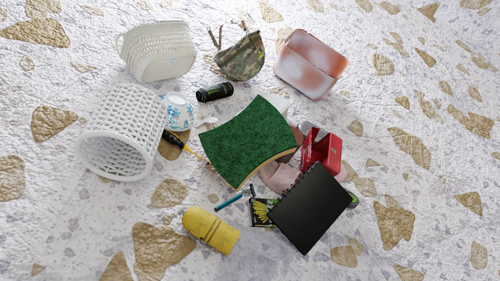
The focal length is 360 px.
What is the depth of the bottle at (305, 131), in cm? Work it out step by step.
Opposite edges: (289, 120), (322, 138)
Real span across the line of sight ≈ 13.4 cm
Span in the image = sqrt((322 - 289)^2 + (138 - 120)^2) = 38 px
Depth = focal length * real span / span in the image = 360 * 13.4 / 38 = 126.9 cm
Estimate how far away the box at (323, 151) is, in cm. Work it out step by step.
Opposite edges: (332, 133), (332, 176)
Real span across the line of sight ≈ 14.3 cm
Span in the image = 176 - 133 = 43 px
Depth = focal length * real span / span in the image = 360 * 14.3 / 43 = 119.7 cm
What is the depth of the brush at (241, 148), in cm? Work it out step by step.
Opposite edges: (212, 165), (284, 117)
Real span across the line of sight ≈ 25.8 cm
Span in the image = sqrt((284 - 212)^2 + (165 - 117)^2) = 87 px
Depth = focal length * real span / span in the image = 360 * 25.8 / 87 = 106.8 cm
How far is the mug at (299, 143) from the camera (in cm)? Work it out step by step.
Opposite edges: (297, 128), (282, 162)
Real span across the line of sight ≈ 12.6 cm
Span in the image = sqrt((297 - 282)^2 + (162 - 128)^2) = 37 px
Depth = focal length * real span / span in the image = 360 * 12.6 / 37 = 122.6 cm
